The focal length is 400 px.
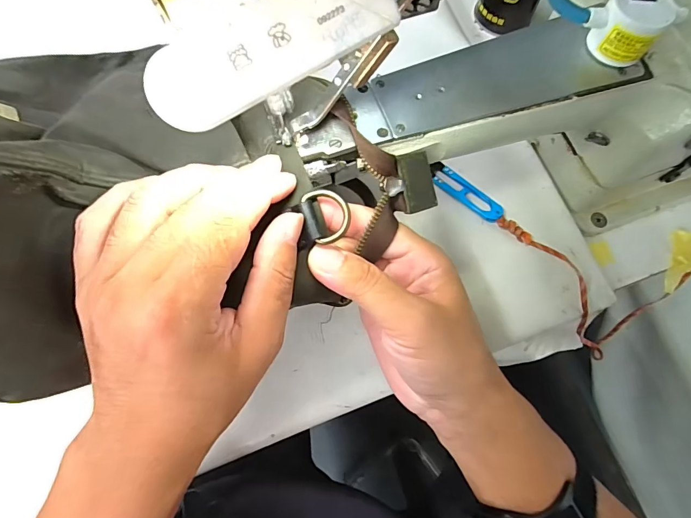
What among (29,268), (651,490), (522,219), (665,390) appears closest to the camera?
(29,268)

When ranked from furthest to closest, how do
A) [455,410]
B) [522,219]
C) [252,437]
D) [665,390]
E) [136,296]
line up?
1. [665,390]
2. [522,219]
3. [252,437]
4. [455,410]
5. [136,296]

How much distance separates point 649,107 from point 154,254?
30.5 cm

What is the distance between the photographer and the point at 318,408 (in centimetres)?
31.5

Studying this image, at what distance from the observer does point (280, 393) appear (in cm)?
32.0

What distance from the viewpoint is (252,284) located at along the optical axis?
19.1 cm

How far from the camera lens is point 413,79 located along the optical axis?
0.23 meters

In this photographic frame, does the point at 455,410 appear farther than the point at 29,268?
Yes

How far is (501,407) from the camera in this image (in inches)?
8.46

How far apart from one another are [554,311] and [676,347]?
1.109 ft

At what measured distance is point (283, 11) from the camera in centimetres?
11.1

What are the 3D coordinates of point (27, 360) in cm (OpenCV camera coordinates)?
(-14.5, 4.6, 19.7)

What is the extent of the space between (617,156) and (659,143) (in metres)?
0.03

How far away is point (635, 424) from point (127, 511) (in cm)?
75.9

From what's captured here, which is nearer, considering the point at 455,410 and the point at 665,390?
the point at 455,410

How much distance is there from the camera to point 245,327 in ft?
0.61

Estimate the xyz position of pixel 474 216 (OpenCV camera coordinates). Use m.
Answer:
(0.116, -0.039, 0.350)

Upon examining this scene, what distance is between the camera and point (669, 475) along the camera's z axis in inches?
24.06

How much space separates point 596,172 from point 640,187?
3.72 inches

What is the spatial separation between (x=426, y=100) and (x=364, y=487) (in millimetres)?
955

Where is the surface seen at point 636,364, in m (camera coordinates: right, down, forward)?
(0.446, 0.160, 0.587)

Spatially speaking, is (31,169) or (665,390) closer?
(31,169)

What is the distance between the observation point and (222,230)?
0.553ft
